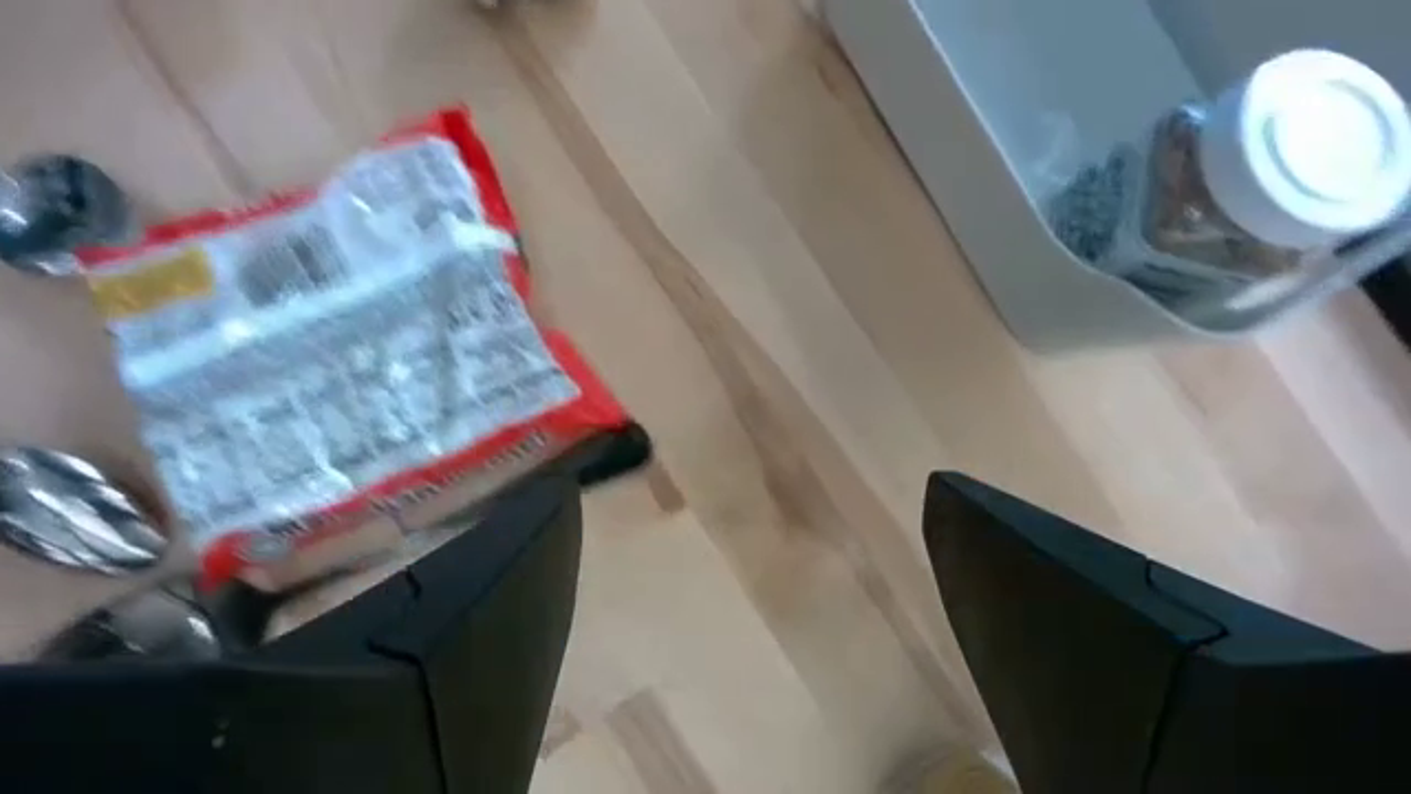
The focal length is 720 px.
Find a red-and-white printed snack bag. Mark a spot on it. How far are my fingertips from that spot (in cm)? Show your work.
Where the fingertips would meet: pixel (772, 516), depth ≈ 10.9 cm
Red-and-white printed snack bag: pixel (349, 378), depth ≈ 21.9 cm
Forward = object depth − fingertip depth = 21.9 − 10.9 = 11.0 cm
Right of the fingertips ≈ -11.8 cm
Down from the fingertips ≈ -2.3 cm
Distance = √(forward² + right² + down²) = √(11.0² + (-11.8)² + (-2.3)²) = 16.3 cm
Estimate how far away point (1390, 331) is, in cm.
28.3
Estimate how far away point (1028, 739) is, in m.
0.09
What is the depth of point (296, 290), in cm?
21.8
